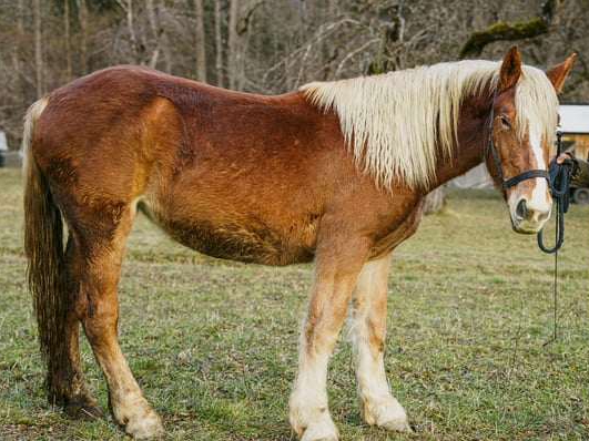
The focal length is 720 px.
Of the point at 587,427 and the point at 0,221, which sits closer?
the point at 587,427

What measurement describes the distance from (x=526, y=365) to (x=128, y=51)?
75.4 ft

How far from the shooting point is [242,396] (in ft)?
14.8

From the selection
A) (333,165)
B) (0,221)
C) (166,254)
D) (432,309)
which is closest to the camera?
(333,165)

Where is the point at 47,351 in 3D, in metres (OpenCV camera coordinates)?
(-1.42, 0.76, 4.24)

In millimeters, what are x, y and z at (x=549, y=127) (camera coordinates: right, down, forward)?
(1232, -447, 3424)

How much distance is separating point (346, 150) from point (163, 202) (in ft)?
3.35

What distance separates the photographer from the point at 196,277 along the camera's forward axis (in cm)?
861

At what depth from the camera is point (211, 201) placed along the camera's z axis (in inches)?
151

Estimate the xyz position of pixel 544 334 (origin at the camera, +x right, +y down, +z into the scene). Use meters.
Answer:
(2.14, 0.98, 6.11)

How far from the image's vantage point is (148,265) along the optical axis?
9.49 m

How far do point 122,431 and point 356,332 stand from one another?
139 centimetres

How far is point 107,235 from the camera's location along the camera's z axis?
3933mm

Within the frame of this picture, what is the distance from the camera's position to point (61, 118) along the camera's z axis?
3956mm

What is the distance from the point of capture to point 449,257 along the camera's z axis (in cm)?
1065

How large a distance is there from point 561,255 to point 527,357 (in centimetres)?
615

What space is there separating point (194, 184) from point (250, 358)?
1.94 m

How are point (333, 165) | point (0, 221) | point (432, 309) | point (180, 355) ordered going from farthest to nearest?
point (0, 221)
point (432, 309)
point (180, 355)
point (333, 165)

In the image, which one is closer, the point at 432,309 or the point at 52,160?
the point at 52,160

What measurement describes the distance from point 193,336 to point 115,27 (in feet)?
78.4

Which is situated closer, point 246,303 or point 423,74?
point 423,74

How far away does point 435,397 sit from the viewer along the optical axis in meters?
4.51

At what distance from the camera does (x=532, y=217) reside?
3.31 meters
